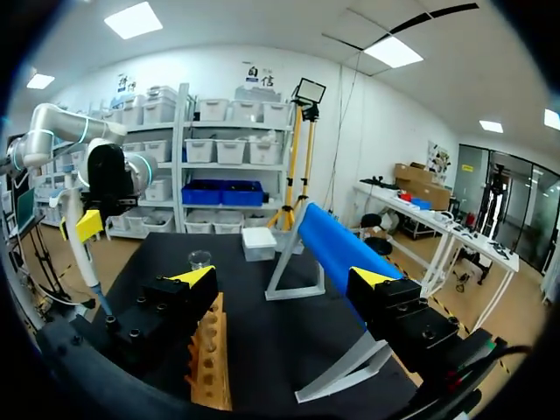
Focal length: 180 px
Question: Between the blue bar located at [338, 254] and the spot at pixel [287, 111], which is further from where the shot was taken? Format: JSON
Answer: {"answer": "spot at pixel [287, 111]"}

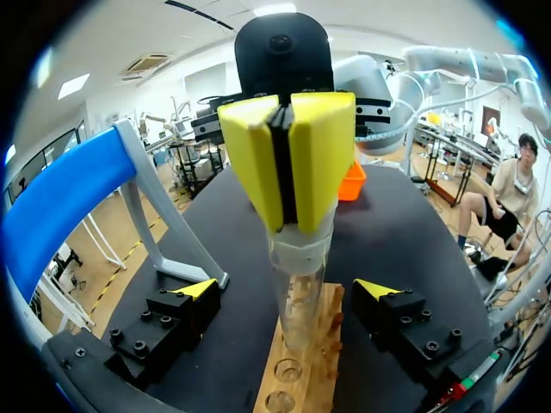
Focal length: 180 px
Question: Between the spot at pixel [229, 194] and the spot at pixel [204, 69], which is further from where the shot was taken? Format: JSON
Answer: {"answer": "spot at pixel [204, 69]"}

